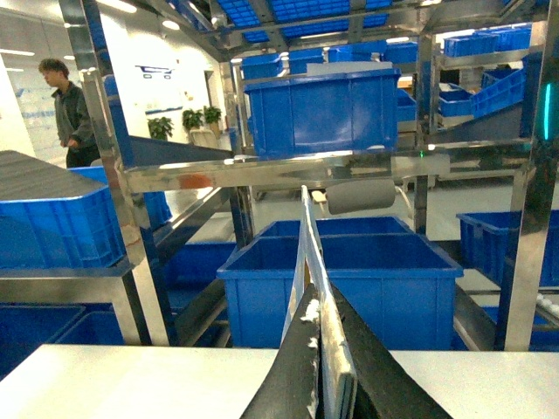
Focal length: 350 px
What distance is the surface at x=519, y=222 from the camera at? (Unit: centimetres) 51.1
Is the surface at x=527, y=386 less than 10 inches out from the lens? no
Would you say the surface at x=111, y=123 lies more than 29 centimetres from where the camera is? yes
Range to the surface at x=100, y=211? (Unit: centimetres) 72.0
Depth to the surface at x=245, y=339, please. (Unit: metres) 0.730
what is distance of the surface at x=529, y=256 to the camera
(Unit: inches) 20.6
